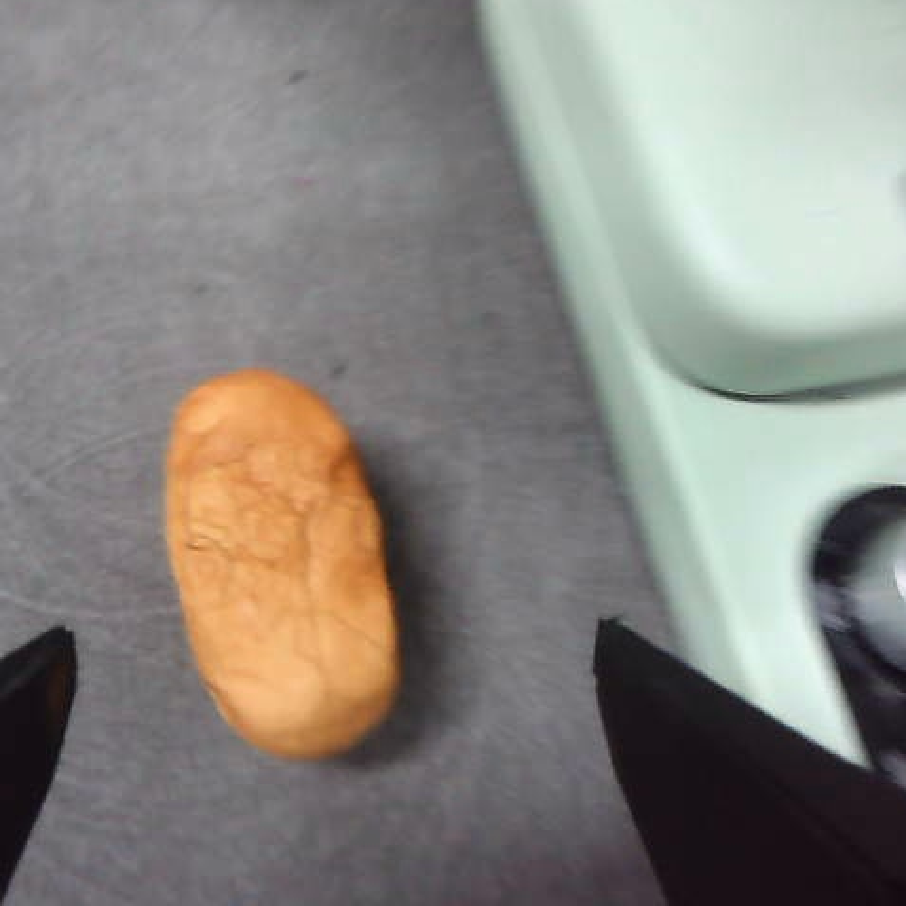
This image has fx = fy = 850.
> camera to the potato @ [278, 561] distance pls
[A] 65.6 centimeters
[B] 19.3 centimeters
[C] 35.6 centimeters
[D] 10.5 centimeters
B
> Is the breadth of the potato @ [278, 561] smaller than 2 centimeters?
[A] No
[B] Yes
A
